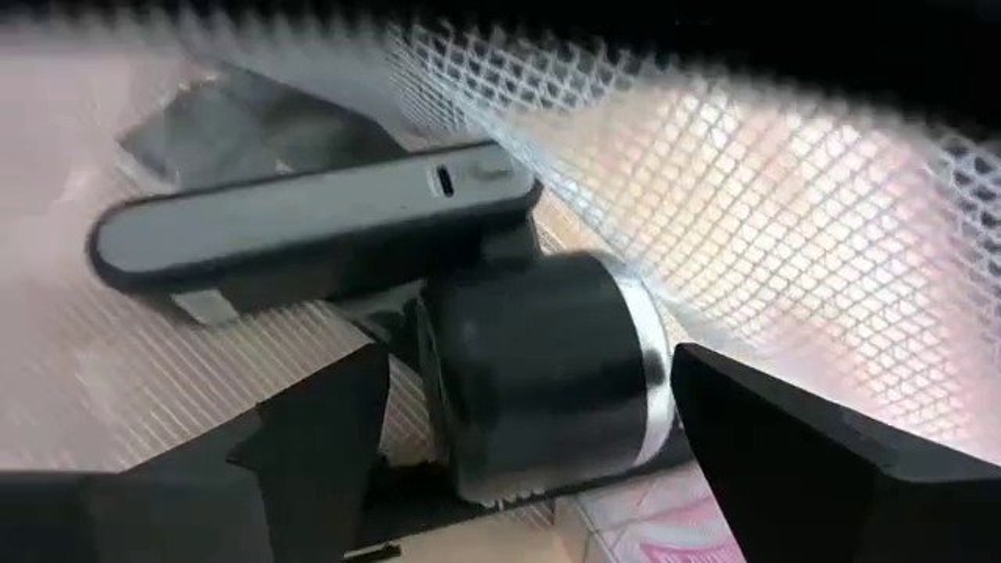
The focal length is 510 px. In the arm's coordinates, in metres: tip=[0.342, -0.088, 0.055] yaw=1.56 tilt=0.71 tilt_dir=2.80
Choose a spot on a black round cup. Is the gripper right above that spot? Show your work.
Black round cup: pixel (532, 390)
Going straight down, the gripper lands at: (547, 367)
Gap right in the picture ≈ -0.005 m
Gap up in the picture ≈ -0.005 m
Picture right, in the arm's axes = (cos(yaw), sin(yaw)) = (cos(1.56), sin(1.56)) = (0.011, 1.000)
Picture up, in the arm's axes = (-sin(yaw), cos(yaw)) = (-1.000, 0.011)
Move = gap right · picture right + gap up · picture up = -0.005 · (0.011, 1.000) + (-0.005) · (-1.000, 0.011) = (0.005, -0.005) m
New position = tip + move = (0.342, -0.088) + (0.005, -0.005) = (0.347, -0.093) m
Length of the move = √(0.005² + (-0.005)²) = 0.007 m
Lined up (within 0.02 m)? 0.007 < 0.02, so yes
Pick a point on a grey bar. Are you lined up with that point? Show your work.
Grey bar: pixel (313, 211)
Going straight down, the gripper lands at: (547, 367)
Gap right in the picture ≈ -0.051 m
Gap up in the picture ≈ 0.029 m
Picture right, in the arm's axes = (cos(yaw), sin(yaw)) = (cos(1.56), sin(1.56)) = (0.011, 1.000)
Picture up, in the arm's axes = (-sin(yaw), cos(yaw)) = (-1.000, 0.011)
Move = gap right · picture right + gap up · picture up = -0.051 · (0.011, 1.000) + 0.029 · (-1.000, 0.011) = (-0.030, -0.051) m
New position = tip + move = (0.342, -0.088) + (-0.030, -0.051) = (0.312, -0.139) m
Length of the move = √((-0.030)² + (-0.051)²) = 0.059 m
Lined up (within 0.02 m)? 0.059 ≥ 0.02, so no
